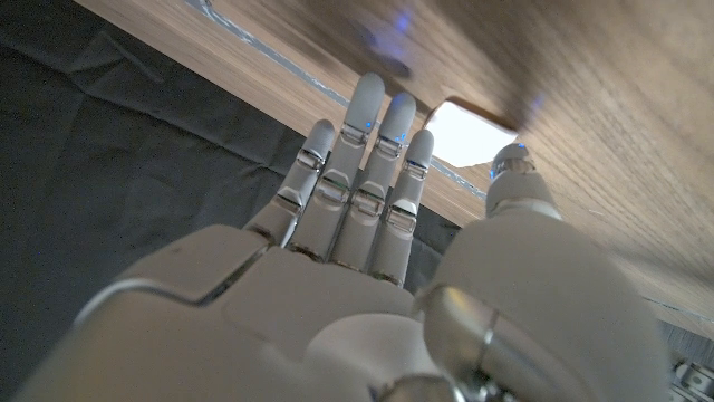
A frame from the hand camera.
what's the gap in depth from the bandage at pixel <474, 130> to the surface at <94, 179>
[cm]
25.7 cm
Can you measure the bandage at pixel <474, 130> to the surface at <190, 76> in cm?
49.0 cm
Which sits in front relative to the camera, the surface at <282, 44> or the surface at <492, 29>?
the surface at <492, 29>
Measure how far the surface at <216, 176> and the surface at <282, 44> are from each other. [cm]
36.5 cm
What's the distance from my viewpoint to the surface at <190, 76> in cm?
42.8 cm
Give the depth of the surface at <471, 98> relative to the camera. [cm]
12.7 cm
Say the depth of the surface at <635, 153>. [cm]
10.8 cm
